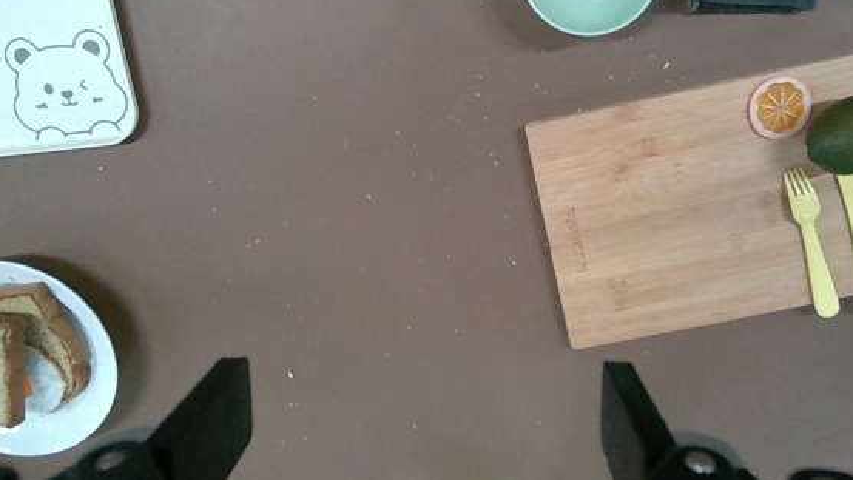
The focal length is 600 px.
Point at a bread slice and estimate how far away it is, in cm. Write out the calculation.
Location: (51, 334)
Endpoints: (1, 289), (89, 378)
Size in the image = √((89 − 1)² + (378 − 289)²) = 125 px
Physical size ≈ 12.7 cm
Distance from the camera = focal length × physical size / size in the image = 600 × 12.7 / 125 = 61.0 cm
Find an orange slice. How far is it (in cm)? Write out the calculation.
Location: (781, 101)
Endpoints: (748, 108), (809, 108)
Size in the image = 809 − 748 = 61 px
Physical size ≈ 5.5 cm
Distance from the camera = focal length × physical size / size in the image = 600 × 5.5 / 61 = 54.1 cm
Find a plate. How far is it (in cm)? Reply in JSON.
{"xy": [51, 432], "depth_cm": 64.1}
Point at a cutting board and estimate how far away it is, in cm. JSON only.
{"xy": [674, 233], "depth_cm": 57.9}
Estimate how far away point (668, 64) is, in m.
0.56
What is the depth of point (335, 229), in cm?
60.6
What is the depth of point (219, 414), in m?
0.13
